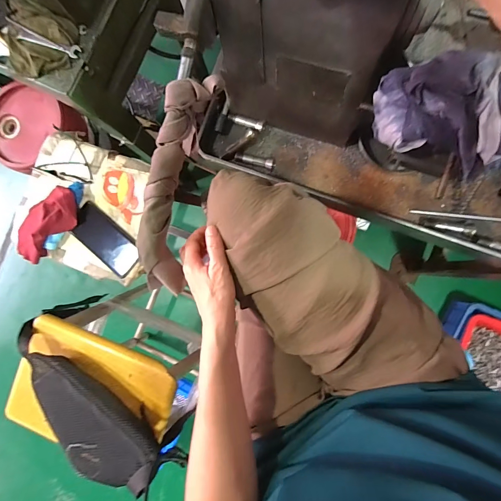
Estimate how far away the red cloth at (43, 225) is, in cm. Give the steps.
Opposite edges: (75, 195), (18, 253)
Physical span parallel to the image plane ≈ 16.3 cm
Span in pixels = √((75 − 18)² + (253 − 195)²) = 81 px
Focal length ≈ 300 px
Depth = focal length × physical span ÷ span in pixels = 300 × 16.3 ÷ 81 = 60.4 cm
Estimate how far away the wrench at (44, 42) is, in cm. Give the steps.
Opposite edges: (16, 38), (81, 52)
Physical span parallel to the image plane ≈ 13.1 cm
Span in pixels = √((81 − 16)² + (52 − 38)²) = 66 px
Depth = focal length × physical span ÷ span in pixels = 300 × 13.1 ÷ 66 = 59.5 cm
